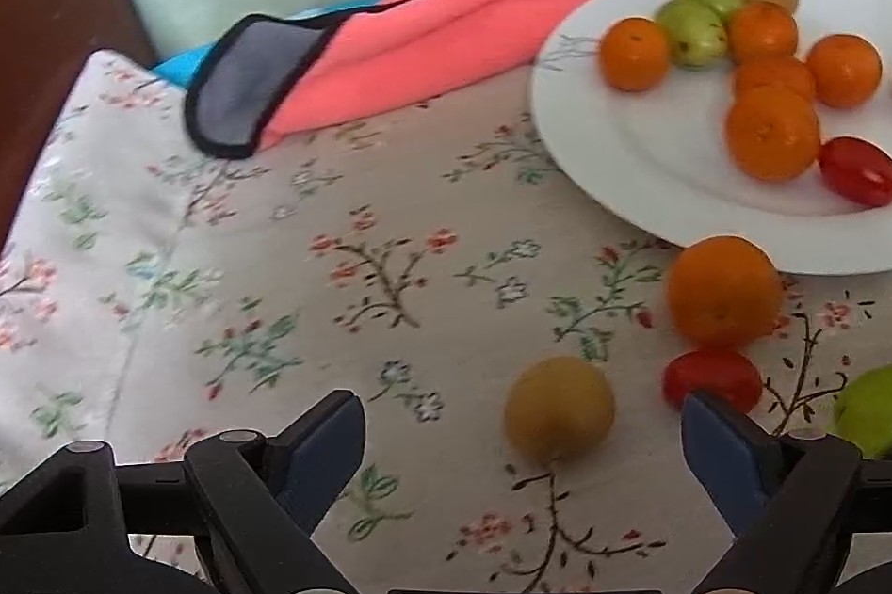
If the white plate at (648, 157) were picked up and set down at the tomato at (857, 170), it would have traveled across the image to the right.
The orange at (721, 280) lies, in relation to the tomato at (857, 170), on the left side of it in the image.
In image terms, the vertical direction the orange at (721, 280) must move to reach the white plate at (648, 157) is up.
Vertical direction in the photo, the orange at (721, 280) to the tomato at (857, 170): up.
